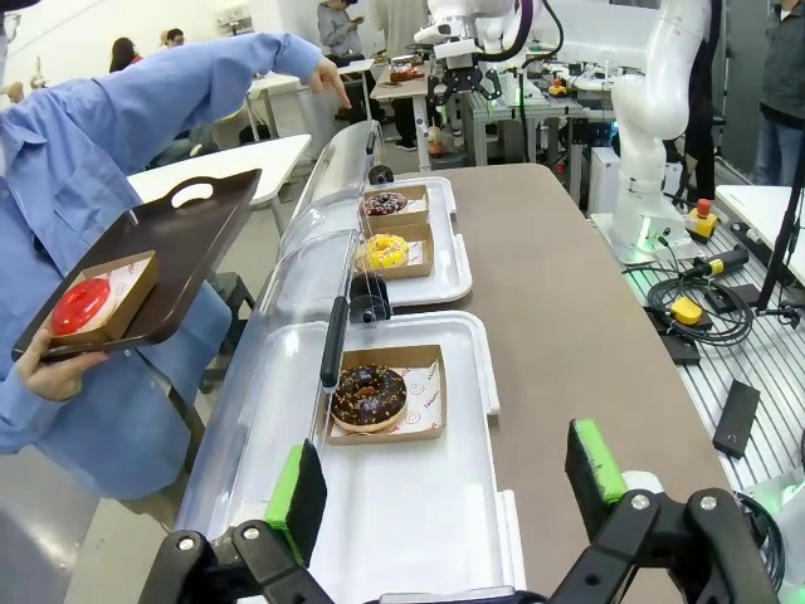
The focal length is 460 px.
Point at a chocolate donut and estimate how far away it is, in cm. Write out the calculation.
Pixel: (370, 395)
Endpoints: (333, 398), (405, 398)
Size in pixels = 405 − 333 = 72 px
Actual size ≈ 8.2 cm
Distance from the camera = focal length × actual size ÷ size in pixels = 460 × 8.2 ÷ 72 = 52.4 cm
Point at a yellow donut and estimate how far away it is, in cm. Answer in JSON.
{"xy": [386, 248], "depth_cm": 75.7}
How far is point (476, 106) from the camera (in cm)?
235.3
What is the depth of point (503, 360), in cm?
57.4
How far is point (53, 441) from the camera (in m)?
0.414
